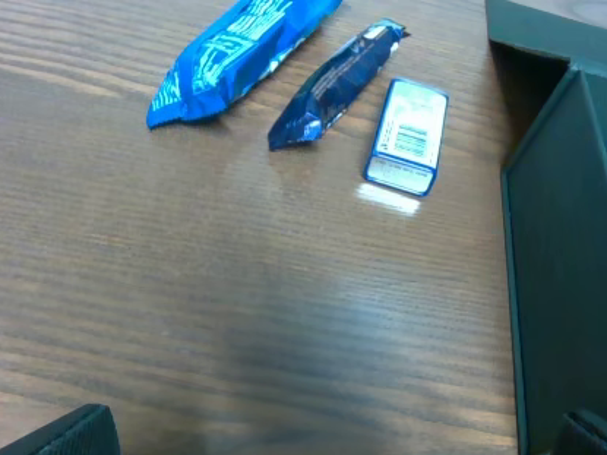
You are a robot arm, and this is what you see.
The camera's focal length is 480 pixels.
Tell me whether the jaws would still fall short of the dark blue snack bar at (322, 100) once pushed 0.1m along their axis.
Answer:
yep
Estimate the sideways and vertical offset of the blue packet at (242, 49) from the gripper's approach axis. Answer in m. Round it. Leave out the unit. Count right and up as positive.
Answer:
-0.05, +0.06
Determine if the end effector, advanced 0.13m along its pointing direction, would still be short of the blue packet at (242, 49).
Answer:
yep
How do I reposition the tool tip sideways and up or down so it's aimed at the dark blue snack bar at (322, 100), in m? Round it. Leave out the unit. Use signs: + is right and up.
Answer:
+0.00, +0.04
